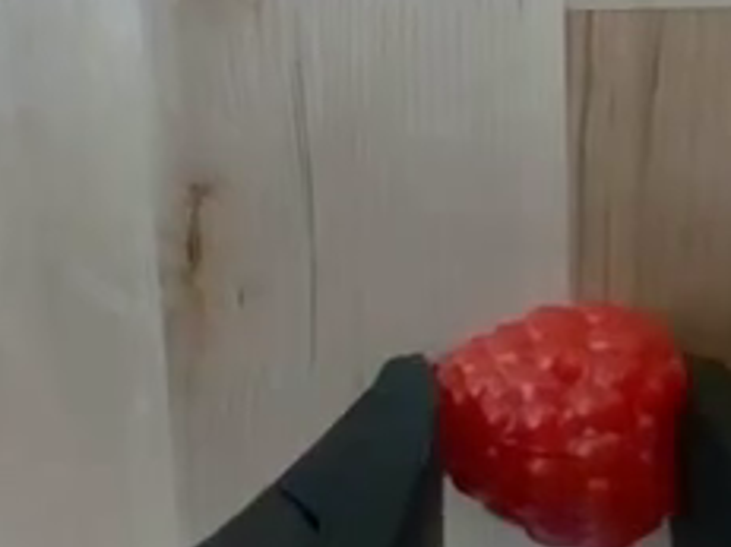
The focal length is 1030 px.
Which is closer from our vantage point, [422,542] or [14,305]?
[422,542]

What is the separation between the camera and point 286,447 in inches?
4.46

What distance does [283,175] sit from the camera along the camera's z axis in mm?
108

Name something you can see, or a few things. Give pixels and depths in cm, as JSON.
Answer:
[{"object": "red berry", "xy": [561, 485], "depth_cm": 9.0}]

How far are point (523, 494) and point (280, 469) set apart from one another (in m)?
0.032

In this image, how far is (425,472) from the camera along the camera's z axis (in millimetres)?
80

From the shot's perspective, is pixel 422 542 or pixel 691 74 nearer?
pixel 422 542

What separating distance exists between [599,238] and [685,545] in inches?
1.24

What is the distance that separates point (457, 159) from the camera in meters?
0.105

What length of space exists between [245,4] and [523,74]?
0.029 m

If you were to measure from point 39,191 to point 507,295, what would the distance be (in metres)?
0.050

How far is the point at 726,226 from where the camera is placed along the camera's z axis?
10.2 centimetres

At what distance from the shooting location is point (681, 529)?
9.3 centimetres

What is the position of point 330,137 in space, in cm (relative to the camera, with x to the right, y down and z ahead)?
(-0.3, -1.4, 10.6)

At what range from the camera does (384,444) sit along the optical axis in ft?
0.272

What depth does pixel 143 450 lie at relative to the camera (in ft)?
0.379

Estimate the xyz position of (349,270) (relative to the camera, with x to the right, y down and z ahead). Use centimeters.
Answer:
(-0.1, 0.0, 10.9)
